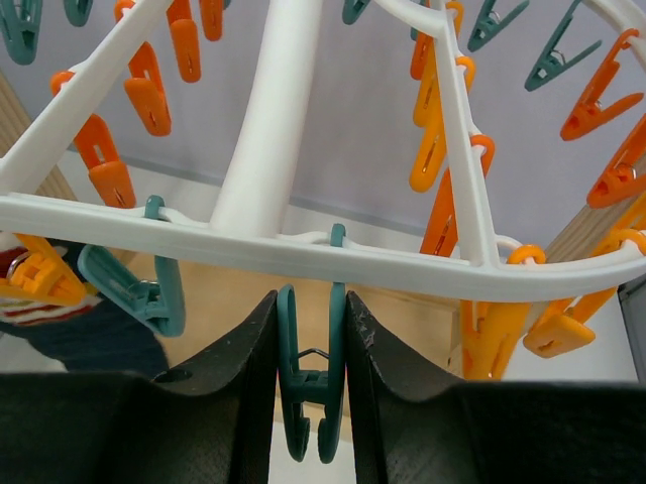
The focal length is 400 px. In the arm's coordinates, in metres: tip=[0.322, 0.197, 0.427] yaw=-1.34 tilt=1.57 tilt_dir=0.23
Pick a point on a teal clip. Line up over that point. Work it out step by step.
Teal clip: at (301, 385)
Going straight down, the gripper lands at: (313, 298)
Error right in the image ≈ -0.003 m
Error up in the image ≈ -0.033 m
Image right, in the arm's axes = (cos(yaw), sin(yaw)) = (cos(-1.34), sin(-1.34)) = (0.229, -0.973)
Image up, in the arm's axes = (-sin(yaw), cos(yaw)) = (0.973, 0.229)
Move = error right · image right + error up · image up = -0.003 · (0.229, -0.973) + (-0.033) · (0.973, 0.229) = (-0.033, -0.005) m
New position = tip + move = (0.322, 0.197) + (-0.033, -0.005) = (0.289, 0.192) m
Length of the move = √((-0.033)² + (-0.005)²) = 0.033 m
Already lined up (within 0.02 m)? 0.033 ≥ 0.02, so no
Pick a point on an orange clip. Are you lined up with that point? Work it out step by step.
Orange clip: at (588, 116)
Going straight down, the gripper lands at: (313, 298)
Error right in the image ≈ 0.193 m
Error up in the image ≈ 0.165 m
Image right, in the arm's axes = (cos(yaw), sin(yaw)) = (cos(-1.34), sin(-1.34)) = (0.229, -0.973)
Image up, in the arm's axes = (-sin(yaw), cos(yaw)) = (0.973, 0.229)
Move = error right · image right + error up · image up = 0.193 · (0.229, -0.973) + 0.165 · (0.973, 0.229) = (0.205, -0.150) m
New position = tip + move = (0.322, 0.197) + (0.205, -0.150) = (0.527, 0.047) m
Length of the move = √(0.205² + (-0.150)²) = 0.254 m
Lined up (within 0.02 m)? 0.254 ≥ 0.02, so no
